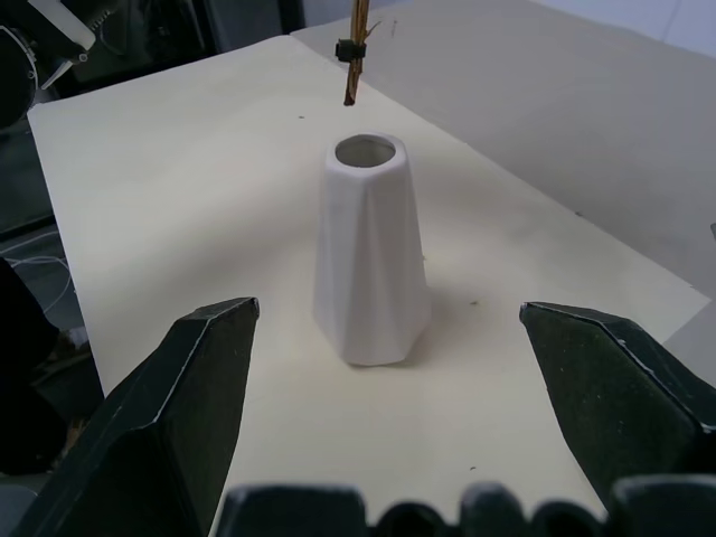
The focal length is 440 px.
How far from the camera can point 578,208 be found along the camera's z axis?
40.0 centimetres

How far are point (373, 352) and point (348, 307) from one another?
4.3 centimetres

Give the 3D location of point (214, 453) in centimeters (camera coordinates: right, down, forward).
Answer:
(-2.3, 3.1, 7.3)

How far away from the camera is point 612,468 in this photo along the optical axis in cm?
7.2

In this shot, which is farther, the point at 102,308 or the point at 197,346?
the point at 102,308

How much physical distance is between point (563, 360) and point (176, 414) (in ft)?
0.234

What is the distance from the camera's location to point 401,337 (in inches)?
10.93

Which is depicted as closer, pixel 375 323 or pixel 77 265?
pixel 375 323

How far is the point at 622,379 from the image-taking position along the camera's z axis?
0.070m

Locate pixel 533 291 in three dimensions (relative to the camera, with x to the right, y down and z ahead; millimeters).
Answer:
(137, 19, 334)

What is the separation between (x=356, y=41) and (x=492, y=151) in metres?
0.319

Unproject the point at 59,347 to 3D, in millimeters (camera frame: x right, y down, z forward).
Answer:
(-771, 214, 1153)

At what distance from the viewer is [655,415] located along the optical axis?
0.063 metres

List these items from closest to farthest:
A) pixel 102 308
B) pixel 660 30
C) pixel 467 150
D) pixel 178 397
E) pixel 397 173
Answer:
1. pixel 178 397
2. pixel 397 173
3. pixel 102 308
4. pixel 467 150
5. pixel 660 30

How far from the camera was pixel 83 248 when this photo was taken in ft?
1.292

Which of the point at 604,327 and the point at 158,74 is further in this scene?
the point at 158,74

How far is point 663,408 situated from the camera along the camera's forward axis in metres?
0.062

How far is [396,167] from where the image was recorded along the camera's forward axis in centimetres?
21.1

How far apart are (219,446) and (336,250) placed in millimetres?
170

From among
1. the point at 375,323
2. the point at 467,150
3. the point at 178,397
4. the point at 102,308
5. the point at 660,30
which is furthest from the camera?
the point at 660,30

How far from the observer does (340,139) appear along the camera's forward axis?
228mm

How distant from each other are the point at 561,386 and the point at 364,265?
0.158 m
